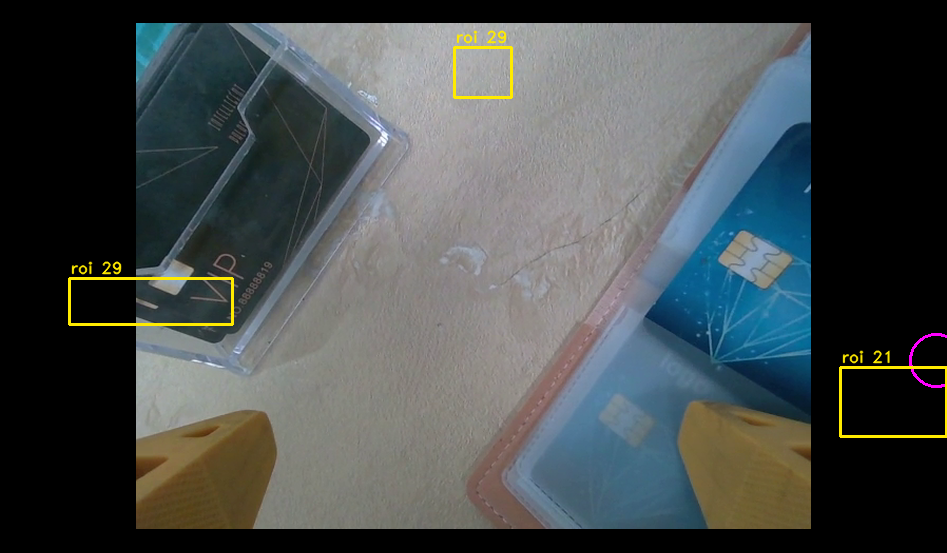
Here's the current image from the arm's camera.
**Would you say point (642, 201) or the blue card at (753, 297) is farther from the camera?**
point (642, 201)

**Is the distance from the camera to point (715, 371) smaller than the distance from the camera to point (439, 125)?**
yes

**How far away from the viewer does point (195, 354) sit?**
roughly 14.2 centimeters

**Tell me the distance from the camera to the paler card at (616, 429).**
roughly 9.9 centimeters

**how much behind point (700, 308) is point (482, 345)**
roughly 2.9 centimeters

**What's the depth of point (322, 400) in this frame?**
roughly 13.8 centimeters

